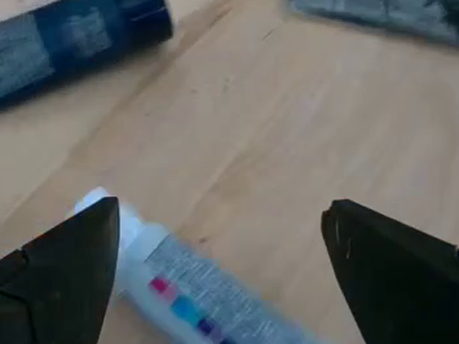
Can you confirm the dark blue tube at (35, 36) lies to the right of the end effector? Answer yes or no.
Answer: no
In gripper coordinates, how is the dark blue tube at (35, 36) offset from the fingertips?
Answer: left by 6.7 cm, up by 3.6 cm and forward by 7.8 cm
